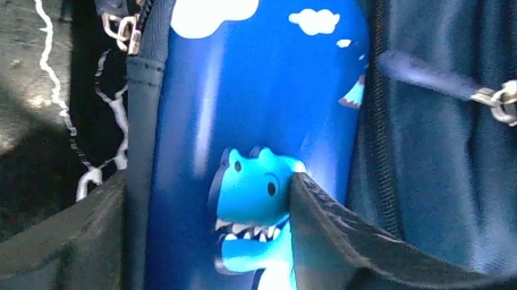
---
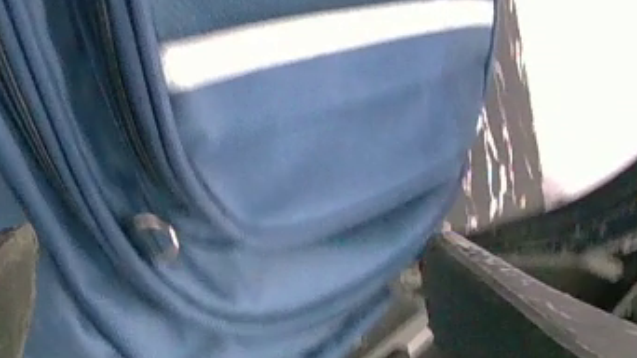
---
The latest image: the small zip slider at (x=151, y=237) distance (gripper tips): 5.4 centimetres
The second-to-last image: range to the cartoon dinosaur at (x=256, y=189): 12.2 centimetres
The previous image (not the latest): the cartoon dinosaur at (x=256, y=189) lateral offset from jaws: right 1.3 centimetres
